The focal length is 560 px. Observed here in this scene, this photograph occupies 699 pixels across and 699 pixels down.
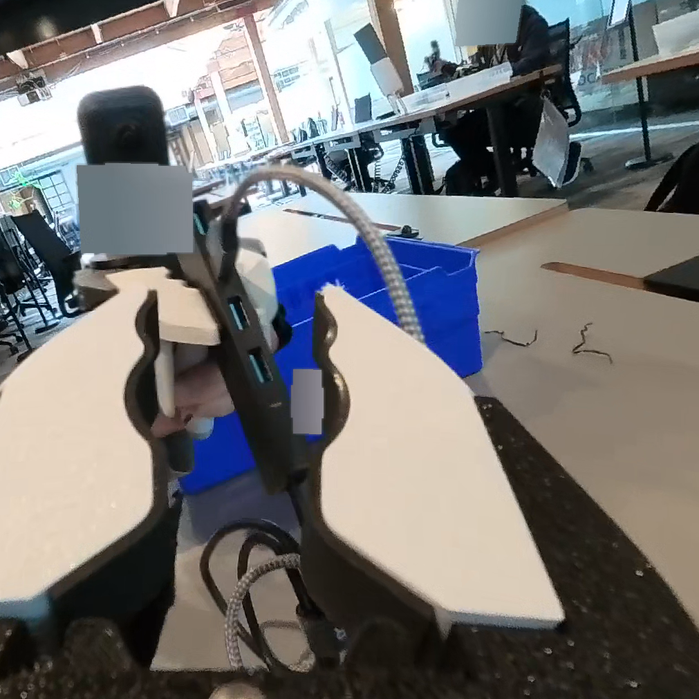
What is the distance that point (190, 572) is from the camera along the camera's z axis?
0.342 meters

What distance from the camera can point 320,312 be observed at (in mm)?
117

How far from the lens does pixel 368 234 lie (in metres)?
0.169

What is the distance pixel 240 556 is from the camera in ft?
1.107

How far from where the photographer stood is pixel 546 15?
5367 millimetres

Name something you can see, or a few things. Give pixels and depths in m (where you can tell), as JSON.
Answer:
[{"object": "hub", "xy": [244, 357], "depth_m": 0.178}, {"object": "braided cable", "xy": [380, 250]}]

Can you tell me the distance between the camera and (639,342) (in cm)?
48.2

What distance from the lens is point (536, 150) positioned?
3.580m

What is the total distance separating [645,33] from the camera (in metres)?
4.763
